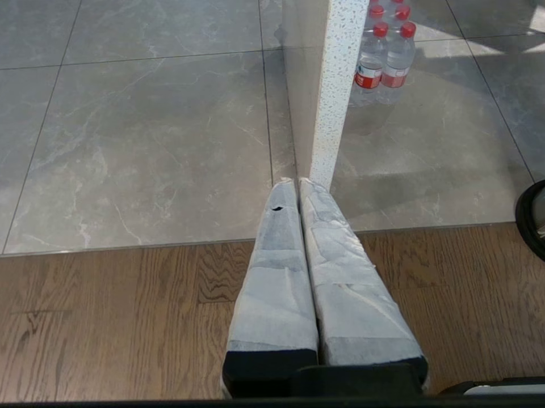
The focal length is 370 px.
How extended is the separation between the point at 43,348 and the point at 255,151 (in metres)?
0.62

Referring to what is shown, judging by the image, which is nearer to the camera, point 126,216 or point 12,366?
point 12,366

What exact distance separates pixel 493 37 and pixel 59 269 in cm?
133.3

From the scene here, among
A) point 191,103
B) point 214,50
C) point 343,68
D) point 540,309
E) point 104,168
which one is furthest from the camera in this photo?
point 214,50

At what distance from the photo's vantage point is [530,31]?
1125 mm

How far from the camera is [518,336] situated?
704 mm

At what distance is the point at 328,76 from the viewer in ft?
1.47

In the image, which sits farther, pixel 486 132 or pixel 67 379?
pixel 486 132

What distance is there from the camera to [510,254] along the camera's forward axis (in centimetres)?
78.3

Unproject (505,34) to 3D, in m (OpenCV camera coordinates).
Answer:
(0.698, -0.508, 1.122)

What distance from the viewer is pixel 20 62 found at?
1105mm

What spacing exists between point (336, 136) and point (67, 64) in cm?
95.6

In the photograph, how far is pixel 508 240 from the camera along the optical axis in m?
0.80

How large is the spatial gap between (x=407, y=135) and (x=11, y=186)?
988 millimetres

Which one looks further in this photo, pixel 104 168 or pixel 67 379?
pixel 104 168

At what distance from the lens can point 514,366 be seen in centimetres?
68.0

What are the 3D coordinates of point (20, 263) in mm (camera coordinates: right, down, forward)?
(-548, 130, 778)

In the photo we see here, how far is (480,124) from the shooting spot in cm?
95.6

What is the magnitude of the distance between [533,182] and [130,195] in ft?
3.09

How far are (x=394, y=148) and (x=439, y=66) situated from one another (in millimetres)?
342

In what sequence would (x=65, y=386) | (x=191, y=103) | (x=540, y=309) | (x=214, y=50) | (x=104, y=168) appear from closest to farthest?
(x=65, y=386) → (x=540, y=309) → (x=104, y=168) → (x=191, y=103) → (x=214, y=50)

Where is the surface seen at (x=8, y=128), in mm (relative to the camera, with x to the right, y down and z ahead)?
(-710, -202, 970)

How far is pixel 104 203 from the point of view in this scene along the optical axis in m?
0.85
